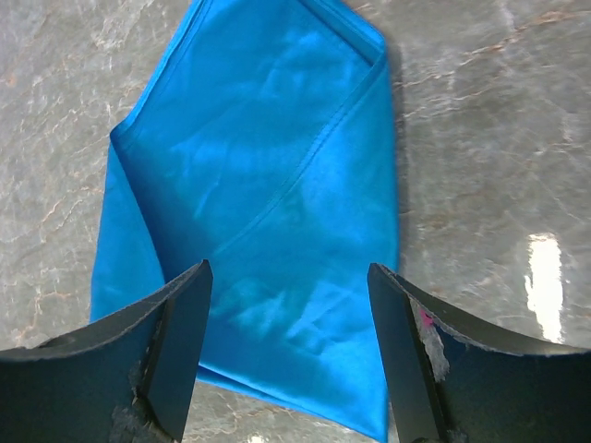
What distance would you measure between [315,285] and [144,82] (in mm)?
236

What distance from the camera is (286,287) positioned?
0.250 metres

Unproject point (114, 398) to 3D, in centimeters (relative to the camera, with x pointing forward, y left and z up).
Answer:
(6.9, 3.5, -3.4)

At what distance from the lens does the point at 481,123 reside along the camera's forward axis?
19.3 cm

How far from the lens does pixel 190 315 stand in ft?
0.390

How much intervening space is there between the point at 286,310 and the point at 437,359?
176 mm

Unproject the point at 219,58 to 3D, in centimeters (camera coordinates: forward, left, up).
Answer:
(27.4, 5.7, 12.5)

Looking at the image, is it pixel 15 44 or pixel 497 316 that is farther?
pixel 15 44

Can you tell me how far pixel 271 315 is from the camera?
256 mm

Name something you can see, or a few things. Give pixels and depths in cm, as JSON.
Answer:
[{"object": "napkin", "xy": [268, 185], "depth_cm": 25.9}]

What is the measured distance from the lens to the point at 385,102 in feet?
0.677

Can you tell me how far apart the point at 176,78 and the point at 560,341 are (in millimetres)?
314

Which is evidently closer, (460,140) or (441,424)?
(441,424)

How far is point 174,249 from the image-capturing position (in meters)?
0.307

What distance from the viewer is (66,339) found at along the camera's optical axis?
76 millimetres

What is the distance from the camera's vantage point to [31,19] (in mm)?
401

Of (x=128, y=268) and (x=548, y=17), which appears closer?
(x=548, y=17)

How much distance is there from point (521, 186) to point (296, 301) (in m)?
0.149
